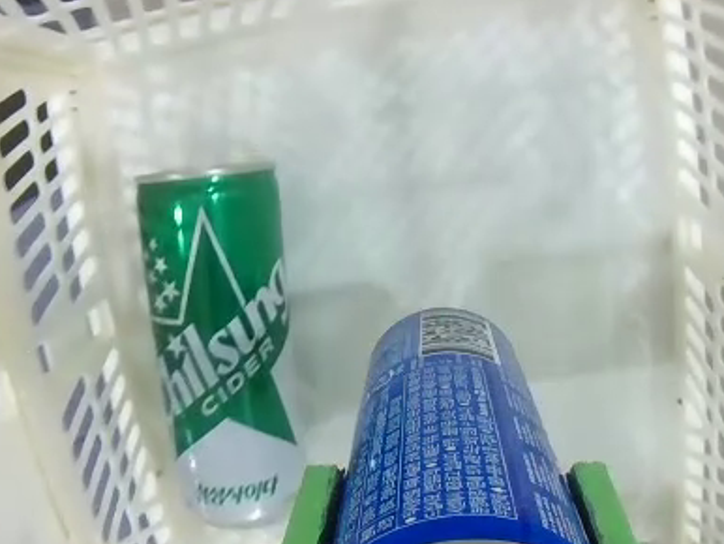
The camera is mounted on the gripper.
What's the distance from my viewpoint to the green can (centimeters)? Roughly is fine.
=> 23 centimeters
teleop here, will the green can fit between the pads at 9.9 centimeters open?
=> yes
